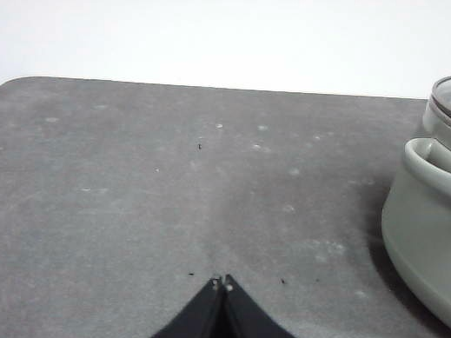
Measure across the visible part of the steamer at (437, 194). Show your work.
Real size ≈ 17.5 cm
Endpoints: (437, 81), (437, 316)
Size in the image = 316 - 81 = 235 px
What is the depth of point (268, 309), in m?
0.28
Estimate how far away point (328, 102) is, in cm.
70.8
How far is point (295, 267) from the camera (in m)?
0.32
